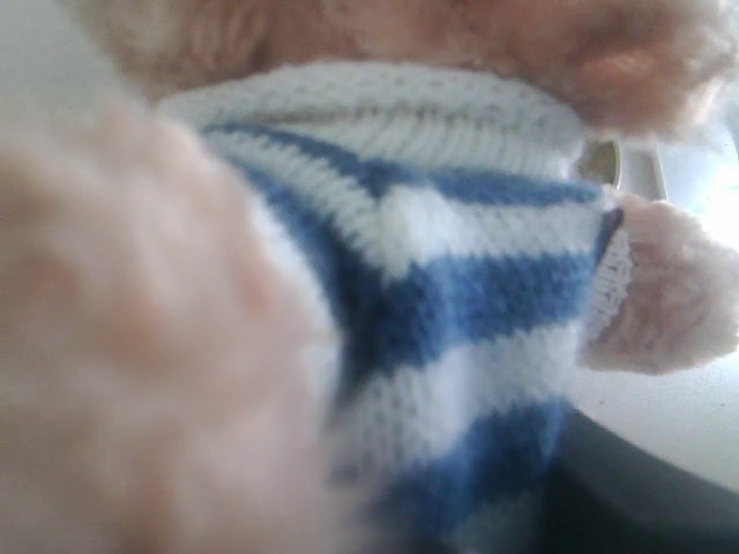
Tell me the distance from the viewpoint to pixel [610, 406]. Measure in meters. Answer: 0.342 m
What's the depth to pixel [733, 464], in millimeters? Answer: 378 mm
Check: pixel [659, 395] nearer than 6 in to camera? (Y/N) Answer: N
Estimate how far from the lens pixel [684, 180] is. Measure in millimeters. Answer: 497 mm
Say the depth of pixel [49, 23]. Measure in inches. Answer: 10.1 in
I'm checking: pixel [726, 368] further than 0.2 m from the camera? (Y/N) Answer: Y
